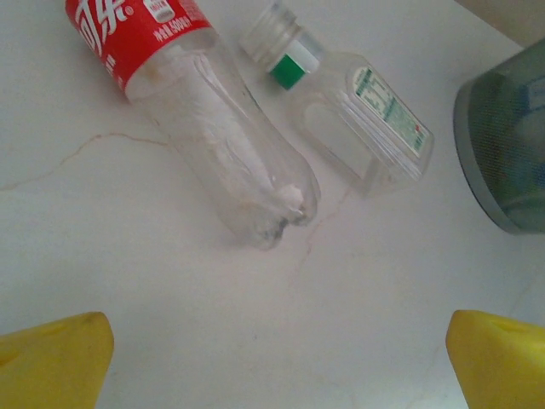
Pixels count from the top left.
After a vertical flip (top swapped with bottom), which half of the image would the bin at [506, 145] be in, right or left?
Answer: right
For the bin at [506, 145] to come early in a sideways sweep across the picture, which side should the sweep start on, left or right?
Answer: right
